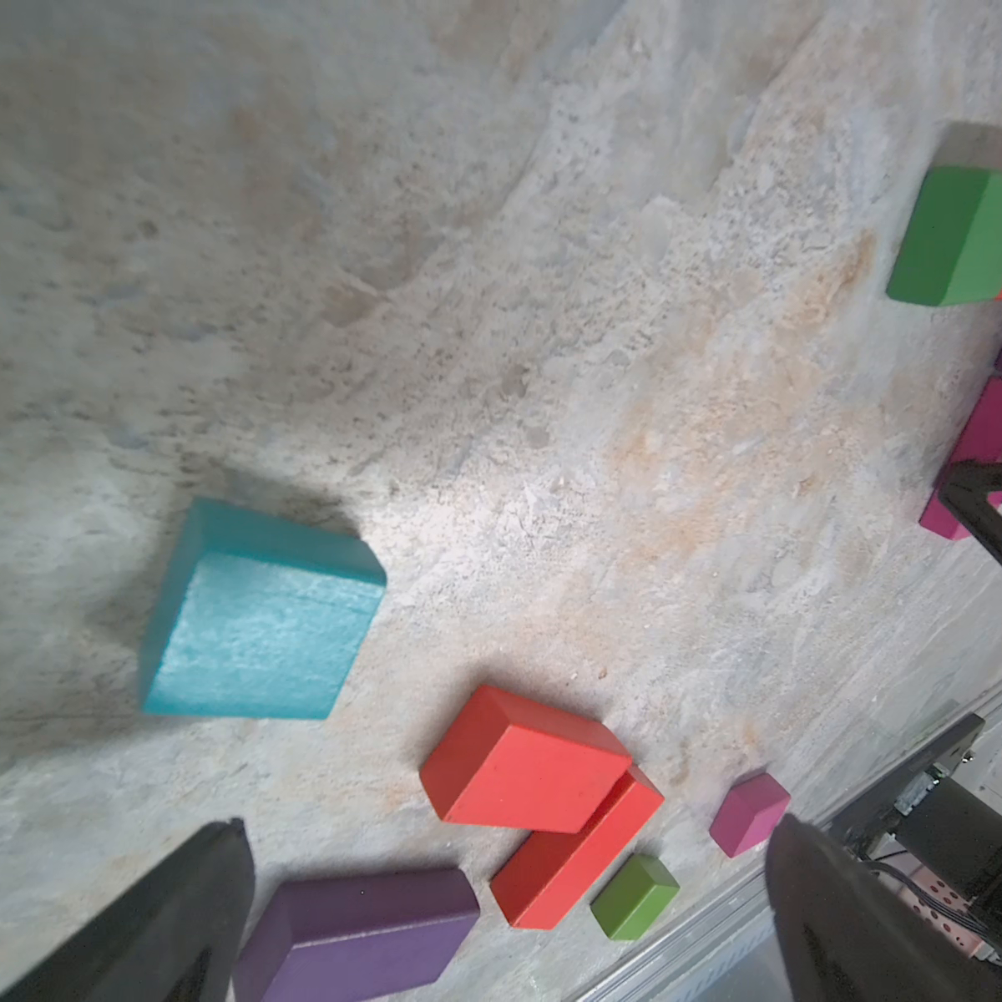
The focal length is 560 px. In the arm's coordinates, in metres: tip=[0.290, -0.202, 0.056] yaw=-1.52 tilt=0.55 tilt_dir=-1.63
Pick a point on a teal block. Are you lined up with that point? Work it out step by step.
Teal block: pixel (269, 599)
Where the gripper would land: (411, 672)
Offset right in the image ≈ -0.025 m
Offset up in the image ≈ 0.039 m
Image right, in the arm's axes = (cos(yaw), sin(yaw)) = (cos(-1.52), sin(-1.52)) = (0.051, -0.999)
Image up, in the arm's axes = (-sin(yaw), cos(yaw)) = (0.999, 0.051)
Move = offset right × image right + offset up × image up = -0.025 × (0.051, -0.999) + 0.039 × (0.999, 0.051) = (0.038, 0.027) m
Goal = tip + move = (0.290, -0.202) + (0.038, 0.027) = (0.328, -0.175) m
Length of the move = √(0.038² + 0.027²) = 0.047 m
Lined up (within 0.02 m)? 0.047 ≥ 0.02, so no
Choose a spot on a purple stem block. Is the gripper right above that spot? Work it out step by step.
Purple stem block: pixel (352, 937)
Where the gripper would land: (411, 672)
Offset right in the image ≈ -0.026 m
Offset up in the image ≈ -0.059 m
Image right, in the arm's axes = (cos(yaw), sin(yaw)) = (cos(-1.52), sin(-1.52)) = (0.051, -0.999)
Image up, in the arm's axes = (-sin(yaw), cos(yaw)) = (0.999, 0.051)
Move = offset right × image right + offset up × image up = -0.026 × (0.051, -0.999) + (-0.059) × (0.999, 0.051) = (-0.060, 0.023) m
Goal = tip + move = (0.290, -0.202) + (-0.060, 0.023) = (0.230, -0.179) m
Length of the move = √((-0.060)² + 0.023²) = 0.064 m
Lined up (within 0.02 m)? 0.064 ≥ 0.02, so no
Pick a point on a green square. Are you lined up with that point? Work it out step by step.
Green square: pixel (976, 206)
Where the gripper would land: (411, 672)
Offset right in the image ≈ 0.146 m
Offset up in the image ≈ 0.086 m
Image right, in the arm's axes = (cos(yaw), sin(yaw)) = (cos(-1.52), sin(-1.52)) = (0.051, -0.999)
Image up, in the arm's axes = (-sin(yaw), cos(yaw)) = (0.999, 0.051)
Move = offset right × image right + offset up × image up = 0.146 × (0.051, -0.999) + 0.086 × (0.999, 0.051) = (0.093, -0.141) m
Goal = tip + move = (0.290, -0.202) + (0.093, -0.141) = (0.383, -0.343) m
Length of the move = √(0.093² + (-0.141)²) = 0.169 m
Lined up (within 0.02 m)? 0.169 ≥ 0.02, so no
